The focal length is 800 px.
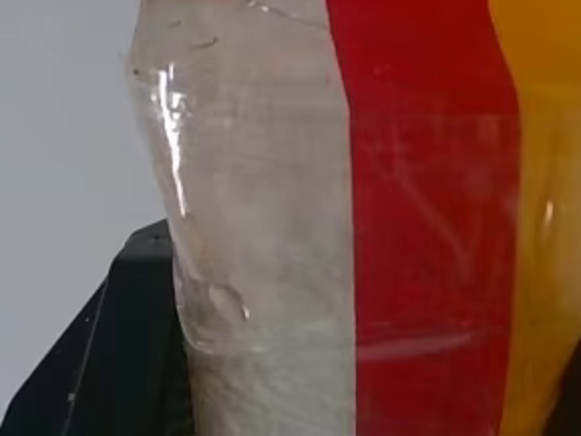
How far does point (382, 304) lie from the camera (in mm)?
62

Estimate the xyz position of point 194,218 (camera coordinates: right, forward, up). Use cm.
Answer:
(-0.8, 6.3, 0.0)

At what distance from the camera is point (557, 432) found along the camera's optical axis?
0.237 ft

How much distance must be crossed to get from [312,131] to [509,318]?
0.85 inches

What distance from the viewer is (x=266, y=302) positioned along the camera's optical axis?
0.06m

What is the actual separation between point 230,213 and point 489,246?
19 millimetres

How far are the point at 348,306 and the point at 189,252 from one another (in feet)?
0.04

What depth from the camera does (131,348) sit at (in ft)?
0.22

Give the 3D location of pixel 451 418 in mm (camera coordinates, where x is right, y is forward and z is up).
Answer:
(13, 68, -17)

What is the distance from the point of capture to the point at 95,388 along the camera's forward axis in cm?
6.4

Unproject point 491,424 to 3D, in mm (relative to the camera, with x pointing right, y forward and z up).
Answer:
(17, 69, -18)

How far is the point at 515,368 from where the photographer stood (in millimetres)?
66

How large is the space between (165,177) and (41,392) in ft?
0.07

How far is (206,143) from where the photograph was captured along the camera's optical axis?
0.06 m

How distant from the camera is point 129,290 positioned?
0.237ft

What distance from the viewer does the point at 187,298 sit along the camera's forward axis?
6.8cm
